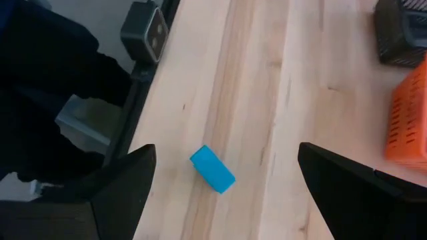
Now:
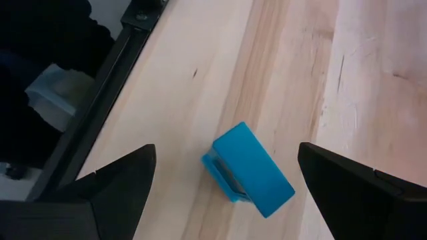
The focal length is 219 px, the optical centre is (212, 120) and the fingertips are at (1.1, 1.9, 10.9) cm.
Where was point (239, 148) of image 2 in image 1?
[206, 160]
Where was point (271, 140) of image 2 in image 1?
[239, 147]
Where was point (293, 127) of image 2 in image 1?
[255, 136]
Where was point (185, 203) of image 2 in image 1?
[185, 195]
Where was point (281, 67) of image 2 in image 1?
[244, 94]
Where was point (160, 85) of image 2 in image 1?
[162, 117]
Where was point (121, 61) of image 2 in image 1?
[135, 102]
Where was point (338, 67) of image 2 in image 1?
[286, 88]
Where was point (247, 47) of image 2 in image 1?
[218, 84]
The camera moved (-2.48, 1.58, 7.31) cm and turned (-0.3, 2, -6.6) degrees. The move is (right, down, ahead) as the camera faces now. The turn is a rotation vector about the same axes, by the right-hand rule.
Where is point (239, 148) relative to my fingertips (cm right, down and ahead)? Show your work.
Same point in image 1: (206, 160)
Lens distortion: small
With the camera's turn undone = (206, 160) rotated by (0.3, -2, 6.6) degrees = (194, 157)
Disparity in x = 194 - 239 = -45 px
Pixels from centre = 194 - 212 = -18 px
Depth = (focal length × move right - pixels from centre × move ahead) / disparity = (219 × (-2.48) - (-18) × 7.31) / (-45) = (-543.12 - (-131.58)) / (-45) = -411.54 / (-45) = 9.1 cm
Right of the camera = (x - centre x) × depth / focal length = (239 - 212) × 9.1 / 219 = 1.1 cm
Down from the camera = (y - centre y) × depth / focal length = (148 - 120) × 9.1 / 219 = 1.2 cm
Offset = (right, down, depth) - fingertips = (1.1, 1.2, 9.1) - (1.1, 1.9, 10.9) = (0.0, -0.7, -1.8) cm
Between the fingers? maybe
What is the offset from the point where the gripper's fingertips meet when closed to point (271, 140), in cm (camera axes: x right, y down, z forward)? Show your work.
Same point in image 1: (239, 147)
Lens distortion: small
With the camera's turn undone = (239, 147) rotated by (0.3, -2, 6.6) degrees = (228, 148)
Disparity in x = 228 - 271 = -43 px
Pixels from centre = 228 - 212 = 16 px
Depth = (focal length × move right - pixels from centre × move ahead) / disparity = (219 × (-2.48) - 16 × 7.31) / (-43) = (-543.12 - 116.96) / (-43) = -660.08 / (-43) = 15.4 cm
Right of the camera = (x - centre x) × depth / focal length = (271 - 212) × 15.4 / 219 = 4.1 cm
Down from the camera = (y - centre y) × depth / focal length = (140 - 120) × 15.4 / 219 = 1.4 cm
Offset = (right, down, depth) - fingertips = (4.1, 1.4, 15.4) - (1.1, 1.9, 10.9) = (3.0, -0.5, 4.5) cm
Between the fingers? no
